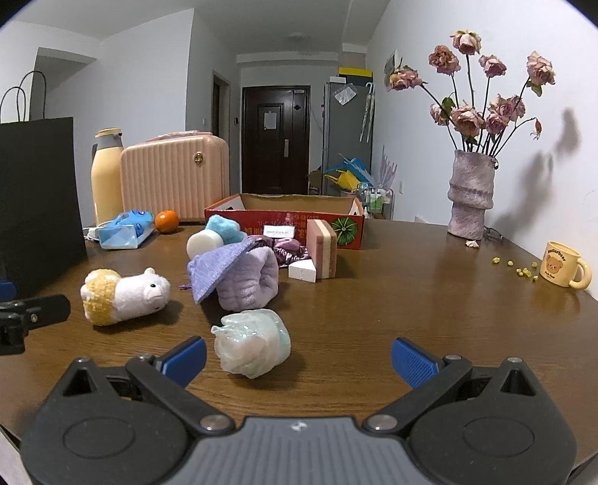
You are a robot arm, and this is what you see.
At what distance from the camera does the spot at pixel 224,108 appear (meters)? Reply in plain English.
Around 3.84 m.
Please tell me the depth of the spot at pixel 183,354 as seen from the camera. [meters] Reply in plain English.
The depth is 0.10 m.
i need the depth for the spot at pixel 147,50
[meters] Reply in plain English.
Roughly 2.30 m from the viewpoint.
